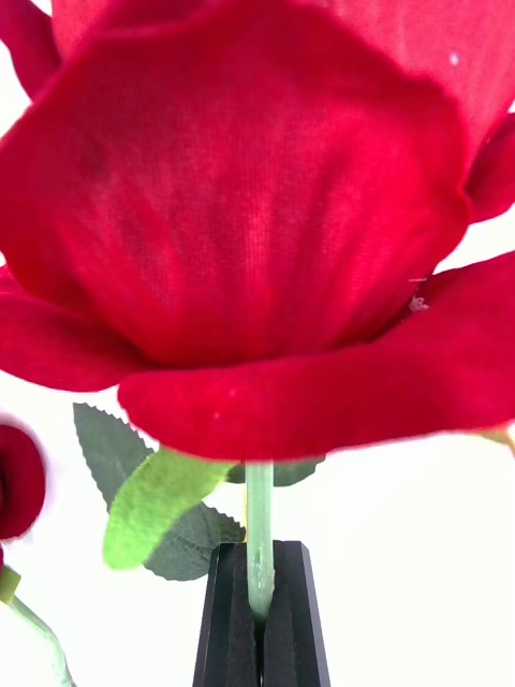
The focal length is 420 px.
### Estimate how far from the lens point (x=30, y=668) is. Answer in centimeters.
19.0 centimeters

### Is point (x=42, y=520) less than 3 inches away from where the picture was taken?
No

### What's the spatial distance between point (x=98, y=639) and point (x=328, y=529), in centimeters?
12.1 centimeters

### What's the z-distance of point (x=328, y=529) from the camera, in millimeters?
145 millimeters

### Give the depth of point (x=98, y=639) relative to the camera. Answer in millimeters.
183 millimeters

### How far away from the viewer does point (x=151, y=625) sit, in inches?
6.8 inches

